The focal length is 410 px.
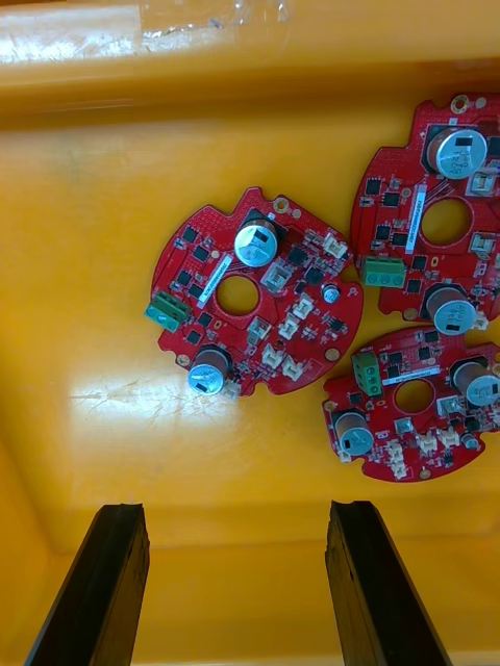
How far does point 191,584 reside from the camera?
0.262 metres

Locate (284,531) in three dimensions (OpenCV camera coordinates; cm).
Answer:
(3.0, 13.9, 27.1)

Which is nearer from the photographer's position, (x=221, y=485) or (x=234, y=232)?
(x=234, y=232)

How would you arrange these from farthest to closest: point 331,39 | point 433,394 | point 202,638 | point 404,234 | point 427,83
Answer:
point 202,638, point 433,394, point 404,234, point 427,83, point 331,39

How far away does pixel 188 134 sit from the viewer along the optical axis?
15.6cm

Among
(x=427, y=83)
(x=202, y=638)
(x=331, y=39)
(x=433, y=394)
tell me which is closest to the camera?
(x=331, y=39)

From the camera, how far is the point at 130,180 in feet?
0.538

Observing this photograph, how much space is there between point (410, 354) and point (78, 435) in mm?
184

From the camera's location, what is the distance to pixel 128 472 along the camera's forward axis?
0.803 feet

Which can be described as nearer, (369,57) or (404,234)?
(369,57)

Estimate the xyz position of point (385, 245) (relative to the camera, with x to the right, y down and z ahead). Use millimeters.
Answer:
(62, -33, 172)

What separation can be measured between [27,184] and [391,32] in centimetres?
14.2

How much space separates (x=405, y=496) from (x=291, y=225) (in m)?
0.194

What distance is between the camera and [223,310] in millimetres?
184

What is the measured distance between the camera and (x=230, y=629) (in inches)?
9.47

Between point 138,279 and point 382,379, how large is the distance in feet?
0.419

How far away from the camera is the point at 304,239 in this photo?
16.6 centimetres

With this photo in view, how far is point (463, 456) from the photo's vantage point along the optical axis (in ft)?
0.712

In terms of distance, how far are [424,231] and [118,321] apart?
14.2cm

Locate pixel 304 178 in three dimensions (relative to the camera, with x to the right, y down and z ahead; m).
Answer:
(0.026, -0.058, 0.164)

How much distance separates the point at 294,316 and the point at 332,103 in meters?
0.084

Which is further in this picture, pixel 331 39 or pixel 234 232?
pixel 234 232

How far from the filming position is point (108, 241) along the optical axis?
17.6 centimetres
